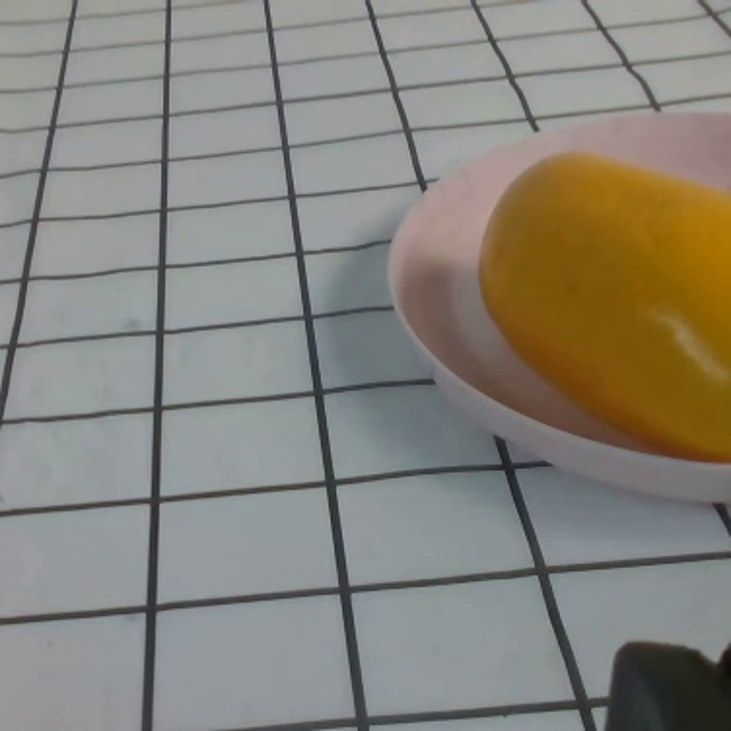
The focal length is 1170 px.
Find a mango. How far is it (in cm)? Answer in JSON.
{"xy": [665, 300], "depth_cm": 28.4}
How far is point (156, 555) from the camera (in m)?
0.31
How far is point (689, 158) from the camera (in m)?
0.41
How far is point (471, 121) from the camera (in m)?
0.46
